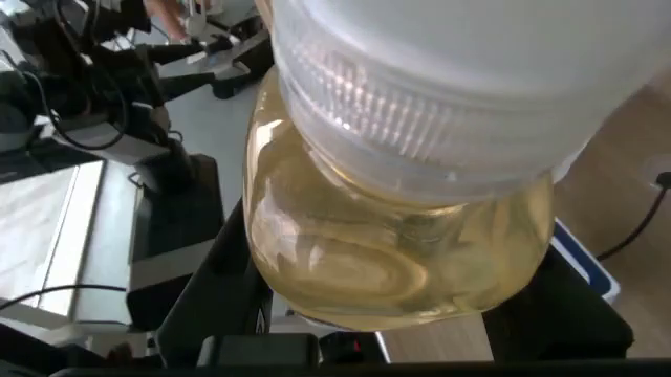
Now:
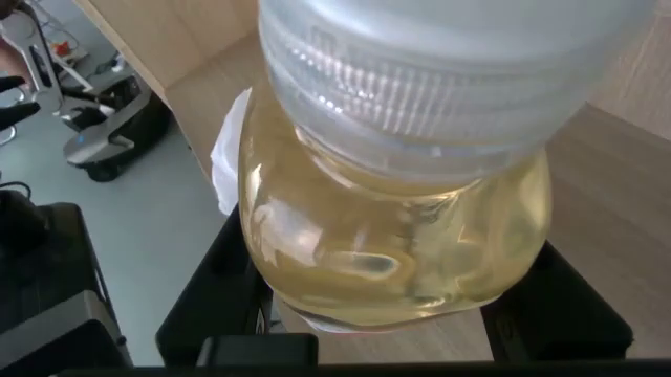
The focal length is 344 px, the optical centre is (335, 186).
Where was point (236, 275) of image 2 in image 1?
on the gripper
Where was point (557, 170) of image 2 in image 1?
out of view
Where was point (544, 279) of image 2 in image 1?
on the gripper
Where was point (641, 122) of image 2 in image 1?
out of view
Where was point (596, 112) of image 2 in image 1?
out of view
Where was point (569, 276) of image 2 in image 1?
on the gripper
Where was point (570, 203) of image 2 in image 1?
out of view
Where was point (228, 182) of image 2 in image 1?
hidden
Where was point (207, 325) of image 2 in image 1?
on the gripper
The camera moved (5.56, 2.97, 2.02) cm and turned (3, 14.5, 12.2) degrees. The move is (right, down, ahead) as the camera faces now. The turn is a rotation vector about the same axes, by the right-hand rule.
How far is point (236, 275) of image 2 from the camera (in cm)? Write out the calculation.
Match in image 1: it moves with the camera, so can't triangulate
Depth ≈ 8.1 cm
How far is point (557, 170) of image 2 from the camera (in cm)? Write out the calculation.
Match in image 1: out of view, so can't triangulate
Depth ≈ 40.6 cm
